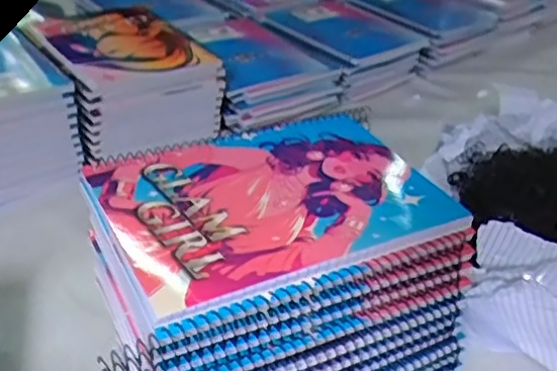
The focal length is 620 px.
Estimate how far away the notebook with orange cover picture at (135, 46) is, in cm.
69.7
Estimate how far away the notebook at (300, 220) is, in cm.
38.0
